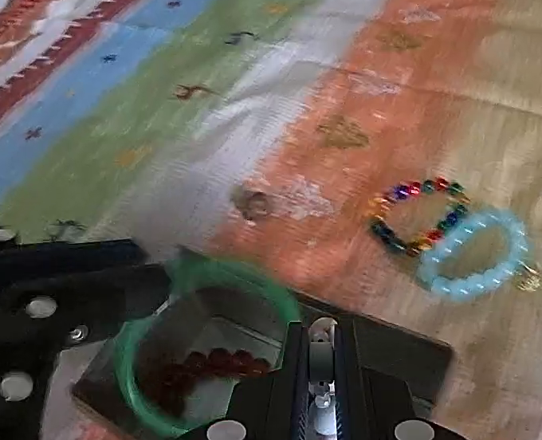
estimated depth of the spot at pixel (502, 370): 22.8 cm
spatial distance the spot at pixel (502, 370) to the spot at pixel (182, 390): 17.1 cm
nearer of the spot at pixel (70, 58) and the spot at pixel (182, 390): The spot at pixel (182, 390)
